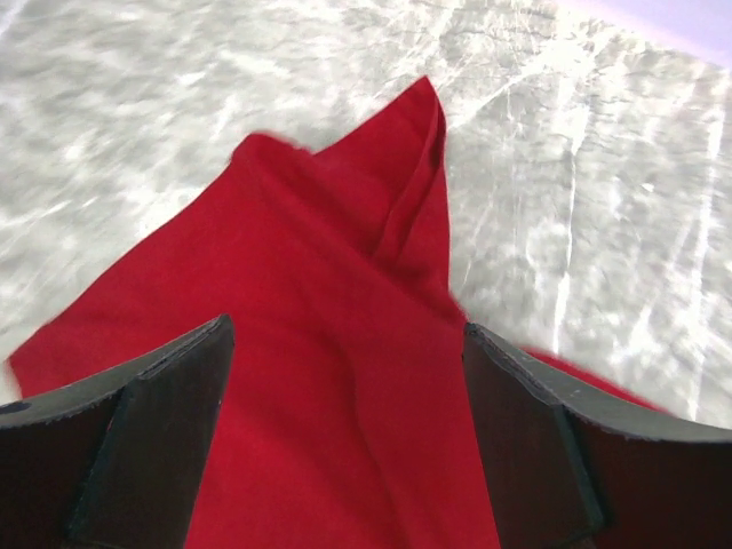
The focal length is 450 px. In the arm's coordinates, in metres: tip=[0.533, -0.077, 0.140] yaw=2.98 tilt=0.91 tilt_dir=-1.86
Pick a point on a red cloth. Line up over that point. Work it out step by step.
Red cloth: at (344, 448)
Spot straight below the gripper: (323, 311)
Gap right in the image ≈ 0.014 m
Gap up in the image ≈ -0.083 m
Image right, in the arm's axes = (cos(yaw), sin(yaw)) = (cos(2.98), sin(2.98)) = (-0.987, 0.161)
Image up, in the arm's axes = (-sin(yaw), cos(yaw)) = (-0.161, -0.987)
Move = gap right · image right + gap up · image up = 0.014 · (-0.987, 0.161) + (-0.083) · (-0.161, -0.987) = (0.000, 0.084) m
Target = tip + move = (0.533, -0.077) + (0.000, 0.084) = (0.533, 0.007) m
Length of the move = √(0.000² + 0.084²) = 0.084 m
Lined up already (within 0.02 m)? 0.084 ≥ 0.02, so no
